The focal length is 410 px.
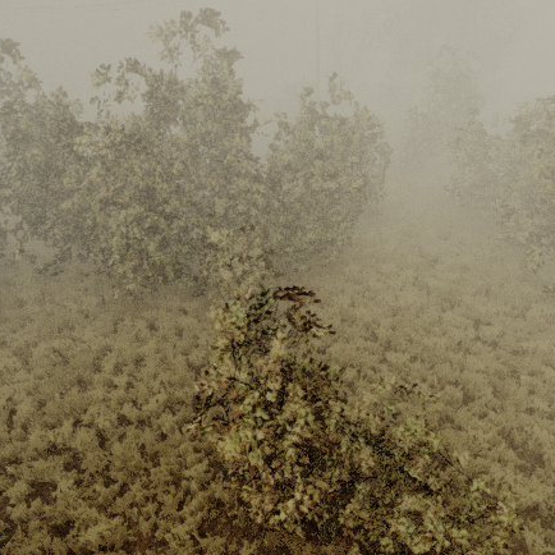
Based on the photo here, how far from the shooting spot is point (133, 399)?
9870 millimetres

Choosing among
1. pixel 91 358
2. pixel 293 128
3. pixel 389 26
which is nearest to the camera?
pixel 91 358

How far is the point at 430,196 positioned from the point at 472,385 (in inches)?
559

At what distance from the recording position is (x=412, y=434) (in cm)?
531

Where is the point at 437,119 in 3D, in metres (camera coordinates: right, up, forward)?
(8.90, 8.66, 23.05)

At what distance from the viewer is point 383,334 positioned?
11.0 meters

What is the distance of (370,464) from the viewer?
4.97 m

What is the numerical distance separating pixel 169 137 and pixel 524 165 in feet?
37.6

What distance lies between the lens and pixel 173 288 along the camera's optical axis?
14.1m

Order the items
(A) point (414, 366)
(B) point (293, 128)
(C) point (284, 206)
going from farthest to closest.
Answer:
1. (B) point (293, 128)
2. (C) point (284, 206)
3. (A) point (414, 366)

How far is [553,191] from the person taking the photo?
34.4 ft

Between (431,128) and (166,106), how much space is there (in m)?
16.5

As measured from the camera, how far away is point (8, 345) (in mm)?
11952

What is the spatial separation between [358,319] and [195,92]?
7.45 m

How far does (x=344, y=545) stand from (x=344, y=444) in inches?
80.6

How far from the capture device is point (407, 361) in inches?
391

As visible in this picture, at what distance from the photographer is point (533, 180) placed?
1364cm

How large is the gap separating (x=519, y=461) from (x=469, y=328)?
4554 millimetres

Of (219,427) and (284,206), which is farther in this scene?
(284,206)

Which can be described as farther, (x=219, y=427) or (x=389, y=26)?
(x=389, y=26)

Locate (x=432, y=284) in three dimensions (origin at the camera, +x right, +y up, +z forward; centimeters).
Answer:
(491, -25, 1279)

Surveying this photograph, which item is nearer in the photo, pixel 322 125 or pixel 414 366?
pixel 414 366

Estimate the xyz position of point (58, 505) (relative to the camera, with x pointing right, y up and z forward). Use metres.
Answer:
(-3.87, -4.05, 7.08)
